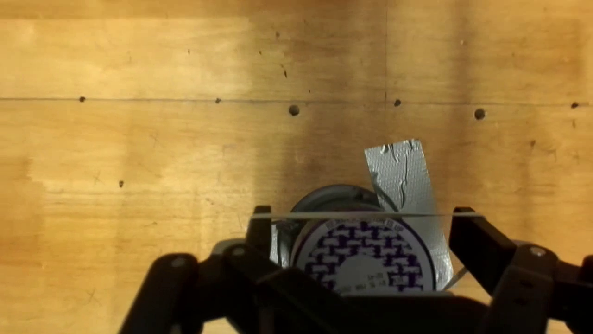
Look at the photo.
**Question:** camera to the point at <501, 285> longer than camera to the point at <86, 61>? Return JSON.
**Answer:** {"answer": false}

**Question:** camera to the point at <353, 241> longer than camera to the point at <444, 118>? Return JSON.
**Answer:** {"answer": false}

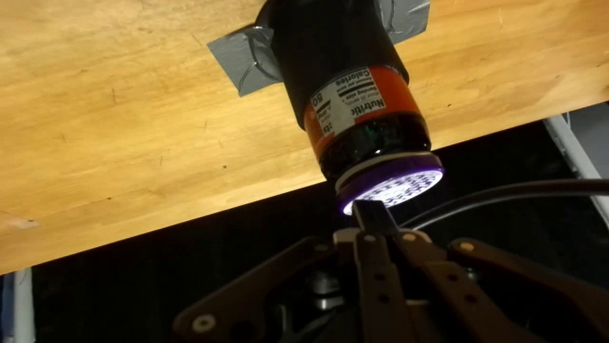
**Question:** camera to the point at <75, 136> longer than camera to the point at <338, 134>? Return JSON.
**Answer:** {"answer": true}

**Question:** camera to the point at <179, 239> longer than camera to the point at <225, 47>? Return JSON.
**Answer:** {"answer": true}

